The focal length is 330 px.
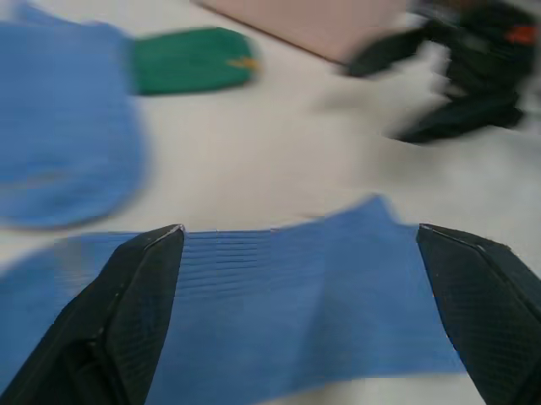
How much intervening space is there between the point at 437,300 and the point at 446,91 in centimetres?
17.2

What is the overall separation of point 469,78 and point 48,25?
0.293 meters

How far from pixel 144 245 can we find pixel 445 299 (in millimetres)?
75

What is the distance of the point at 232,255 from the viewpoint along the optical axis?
16.0 centimetres

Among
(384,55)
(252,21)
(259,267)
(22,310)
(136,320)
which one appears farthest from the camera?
(252,21)

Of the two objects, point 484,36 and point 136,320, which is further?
point 484,36

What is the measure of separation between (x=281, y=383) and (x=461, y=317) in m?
0.076

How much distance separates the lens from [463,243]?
7.7 centimetres

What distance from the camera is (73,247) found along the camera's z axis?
0.480 ft

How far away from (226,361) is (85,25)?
0.904ft

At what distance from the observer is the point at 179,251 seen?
0.096 m

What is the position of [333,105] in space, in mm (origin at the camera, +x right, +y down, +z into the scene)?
(54, -80, 283)

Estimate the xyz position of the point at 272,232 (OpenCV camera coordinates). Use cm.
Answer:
(0.2, 1.6, 17.5)

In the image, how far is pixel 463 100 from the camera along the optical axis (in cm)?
18.7

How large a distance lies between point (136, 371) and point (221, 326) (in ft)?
0.242

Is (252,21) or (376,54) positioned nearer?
(376,54)

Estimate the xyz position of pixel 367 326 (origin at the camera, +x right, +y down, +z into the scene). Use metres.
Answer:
(0.044, 0.056, 0.148)

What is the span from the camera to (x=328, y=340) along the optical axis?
0.141m

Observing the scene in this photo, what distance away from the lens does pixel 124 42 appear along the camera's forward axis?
0.866ft

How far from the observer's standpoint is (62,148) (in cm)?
17.5

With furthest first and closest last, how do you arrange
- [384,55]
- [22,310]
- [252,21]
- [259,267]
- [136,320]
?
[252,21], [384,55], [259,267], [22,310], [136,320]

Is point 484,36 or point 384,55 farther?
point 384,55

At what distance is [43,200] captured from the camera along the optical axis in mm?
151
